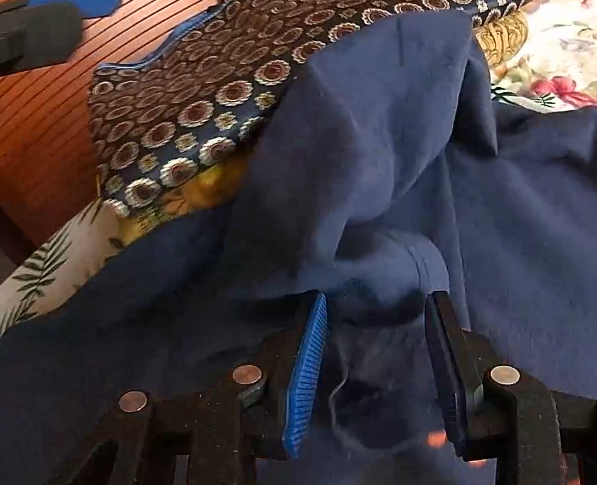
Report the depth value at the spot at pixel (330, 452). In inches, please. Approximately 4.7 inches.
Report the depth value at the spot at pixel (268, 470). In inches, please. Approximately 4.8 inches.
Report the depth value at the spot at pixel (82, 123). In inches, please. Approximately 26.5 inches.
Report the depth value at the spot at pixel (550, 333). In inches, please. Approximately 4.5 inches.
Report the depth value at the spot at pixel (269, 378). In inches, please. Approximately 3.2 inches.
